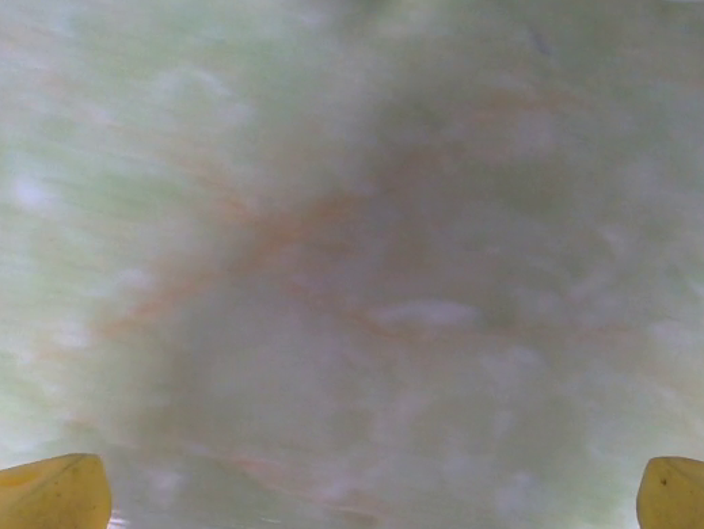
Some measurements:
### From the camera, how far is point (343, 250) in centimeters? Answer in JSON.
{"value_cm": 15.0}

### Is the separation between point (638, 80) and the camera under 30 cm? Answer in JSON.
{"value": true}

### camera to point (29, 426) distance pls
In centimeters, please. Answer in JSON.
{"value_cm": 13.6}

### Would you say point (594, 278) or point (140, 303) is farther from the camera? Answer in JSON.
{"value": "point (594, 278)"}

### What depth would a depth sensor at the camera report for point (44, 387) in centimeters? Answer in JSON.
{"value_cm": 13.7}

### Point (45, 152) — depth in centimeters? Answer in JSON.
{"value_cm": 13.7}

